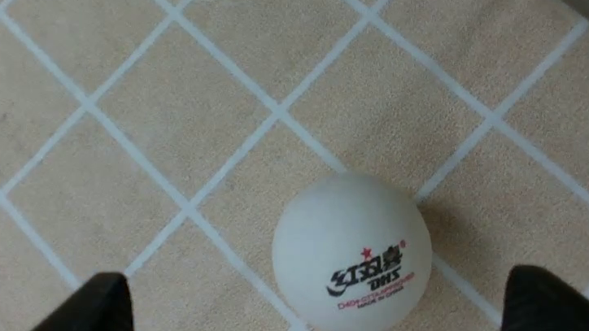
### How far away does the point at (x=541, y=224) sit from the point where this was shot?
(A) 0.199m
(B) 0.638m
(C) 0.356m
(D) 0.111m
(A)

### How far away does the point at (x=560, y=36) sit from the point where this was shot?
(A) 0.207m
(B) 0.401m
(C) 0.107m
(A)

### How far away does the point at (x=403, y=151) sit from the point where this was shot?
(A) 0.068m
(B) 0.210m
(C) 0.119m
(B)

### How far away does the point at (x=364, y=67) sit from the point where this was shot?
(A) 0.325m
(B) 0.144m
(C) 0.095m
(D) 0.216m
(D)

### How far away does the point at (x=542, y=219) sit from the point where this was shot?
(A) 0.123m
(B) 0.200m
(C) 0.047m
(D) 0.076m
(B)

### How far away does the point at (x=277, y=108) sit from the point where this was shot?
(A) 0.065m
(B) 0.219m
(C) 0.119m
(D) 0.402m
(B)

